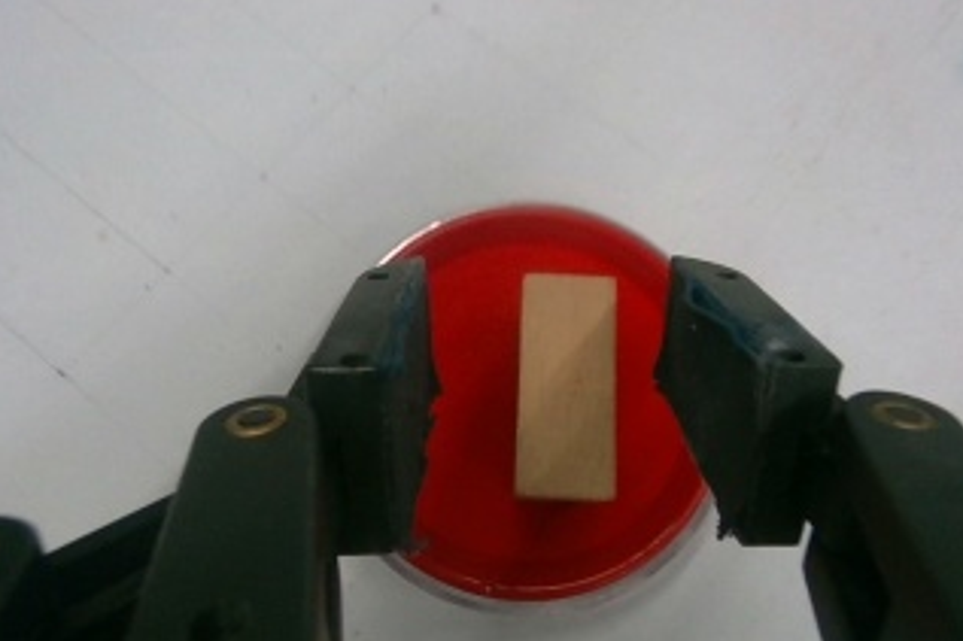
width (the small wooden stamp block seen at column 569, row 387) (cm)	1.5
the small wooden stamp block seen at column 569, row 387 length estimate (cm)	3.6
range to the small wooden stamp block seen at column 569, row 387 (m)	0.103
